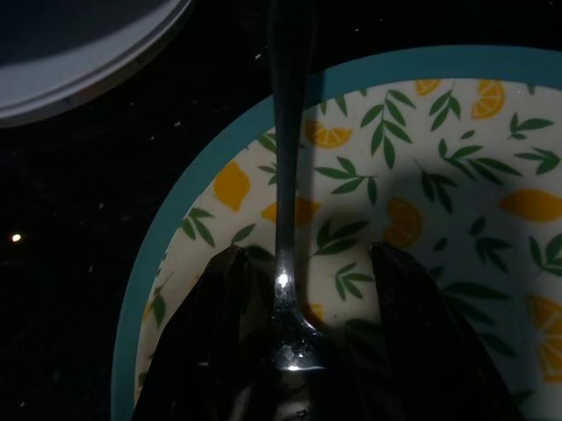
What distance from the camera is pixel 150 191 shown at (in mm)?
136

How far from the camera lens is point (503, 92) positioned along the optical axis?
0.12 metres

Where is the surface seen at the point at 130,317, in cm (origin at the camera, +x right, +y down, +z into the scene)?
(-5.1, 3.6, 11.9)

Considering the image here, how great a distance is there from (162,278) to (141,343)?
2.2 cm

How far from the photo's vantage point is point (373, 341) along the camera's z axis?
0.10 m

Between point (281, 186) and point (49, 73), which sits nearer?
point (281, 186)

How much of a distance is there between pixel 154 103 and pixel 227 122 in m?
0.04

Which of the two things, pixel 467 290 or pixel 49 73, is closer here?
pixel 467 290

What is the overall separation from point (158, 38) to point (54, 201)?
8.3 centimetres

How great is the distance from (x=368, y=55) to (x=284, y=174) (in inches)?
2.66

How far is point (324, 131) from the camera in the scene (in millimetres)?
129

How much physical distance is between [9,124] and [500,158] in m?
0.19

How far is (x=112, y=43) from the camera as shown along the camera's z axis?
16.0 cm

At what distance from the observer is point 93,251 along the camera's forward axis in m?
0.13

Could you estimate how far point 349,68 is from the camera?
0.436 ft

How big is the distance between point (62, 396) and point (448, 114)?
0.516ft

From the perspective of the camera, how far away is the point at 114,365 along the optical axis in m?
0.12

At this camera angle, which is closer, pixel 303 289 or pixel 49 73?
pixel 303 289

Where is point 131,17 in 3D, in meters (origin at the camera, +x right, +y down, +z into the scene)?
(-0.072, -0.090, 0.166)

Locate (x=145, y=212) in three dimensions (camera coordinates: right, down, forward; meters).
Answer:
(-0.052, 0.001, 0.133)

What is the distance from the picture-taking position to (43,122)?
0.16m
